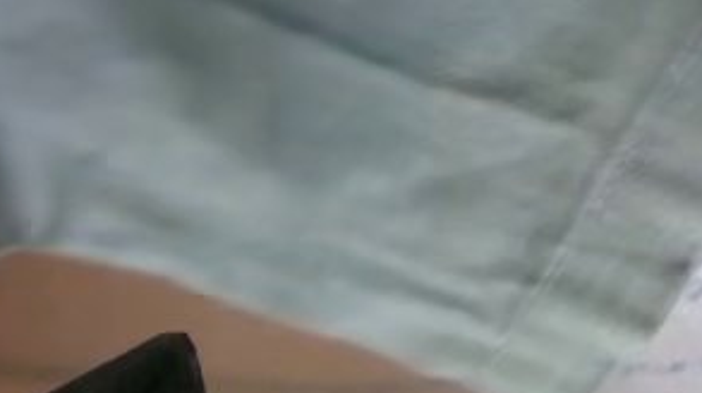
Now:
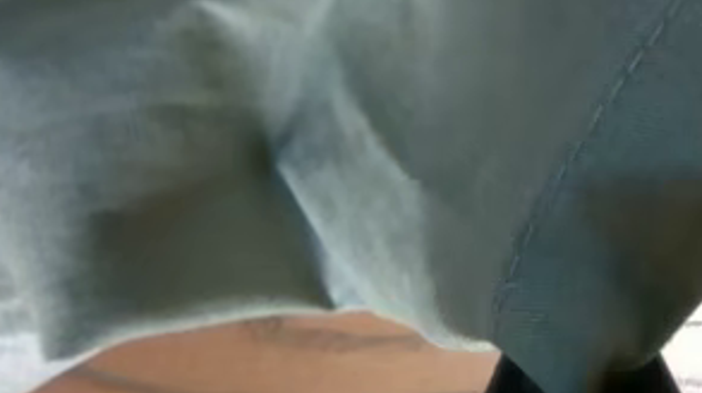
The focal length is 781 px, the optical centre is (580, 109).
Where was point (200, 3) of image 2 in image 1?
out of view
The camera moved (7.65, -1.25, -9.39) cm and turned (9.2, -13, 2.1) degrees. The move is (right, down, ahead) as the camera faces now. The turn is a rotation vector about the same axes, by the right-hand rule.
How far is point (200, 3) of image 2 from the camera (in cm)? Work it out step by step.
Same point in image 1: out of view, so can't triangulate
Depth ≈ 18.1 cm
